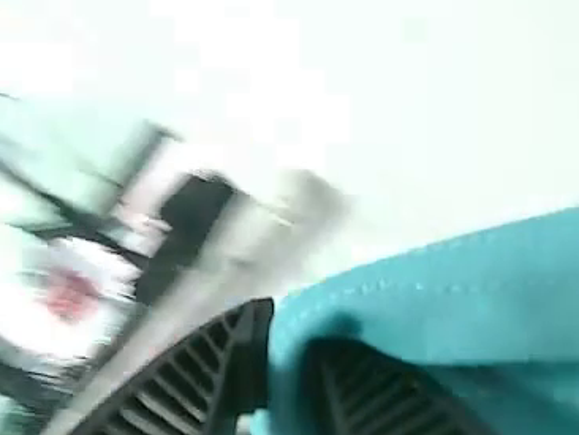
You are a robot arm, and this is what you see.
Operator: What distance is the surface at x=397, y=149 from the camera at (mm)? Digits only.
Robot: 625
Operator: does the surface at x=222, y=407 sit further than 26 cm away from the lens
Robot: no
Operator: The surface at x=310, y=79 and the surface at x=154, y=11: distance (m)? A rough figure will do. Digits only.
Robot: 0.16
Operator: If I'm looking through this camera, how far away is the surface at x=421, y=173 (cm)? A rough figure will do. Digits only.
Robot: 63
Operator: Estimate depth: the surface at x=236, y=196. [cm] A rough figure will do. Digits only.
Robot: 76
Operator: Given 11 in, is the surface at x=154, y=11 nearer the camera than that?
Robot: no
